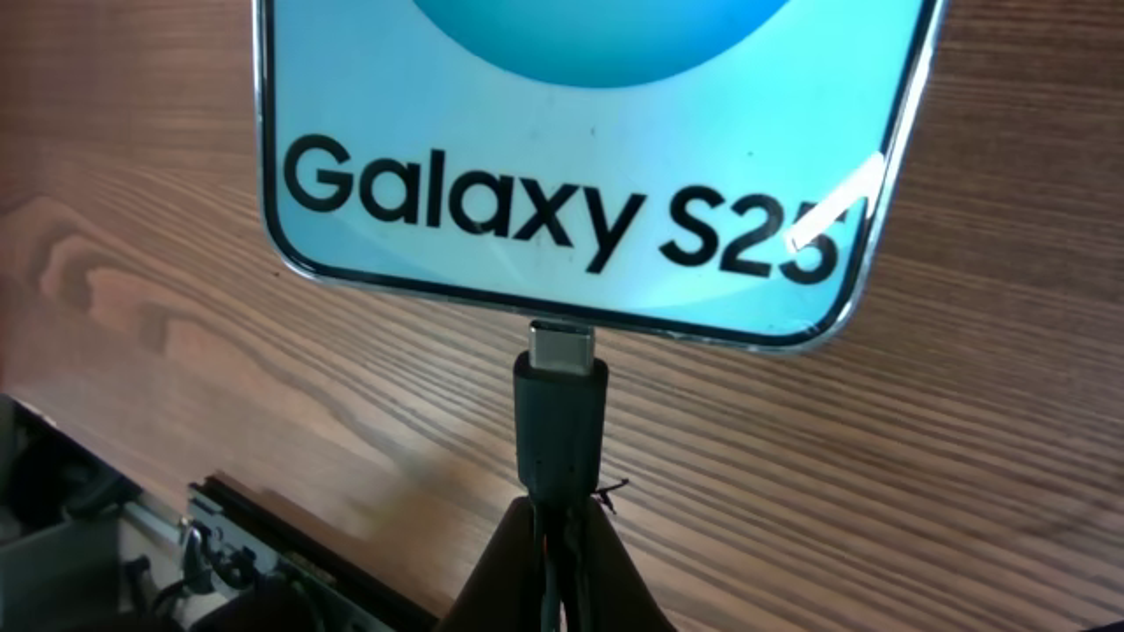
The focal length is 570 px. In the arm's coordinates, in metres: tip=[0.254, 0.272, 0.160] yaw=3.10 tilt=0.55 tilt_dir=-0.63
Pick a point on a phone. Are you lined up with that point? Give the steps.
Phone: at (610, 164)
Spot straight below the gripper: (740, 348)
Offset right in the image ≈ 0.018 m, ignoring height (the point only appears left of the landing spot because of the viewpoint)
Offset up in the image ≈ 0.056 m
Image right, in the arm's axes = (cos(yaw), sin(yaw)) = (cos(3.10), sin(3.10)) = (-0.999, 0.042)
Image up, in the arm's axes = (-sin(yaw), cos(yaw)) = (-0.042, -0.999)
Move = offset right × image right + offset up × image up = 0.018 × (-0.999, 0.042) + 0.056 × (-0.042, -0.999) = (-0.020, -0.055) m
Target = tip + move = (0.254, 0.272) + (-0.020, -0.055) = (0.234, 0.217) m
Distance to move = √((-0.020)² + (-0.055)²) = 0.059 m
Lined up (within 0.02 m)? 0.059 ≥ 0.02, so no
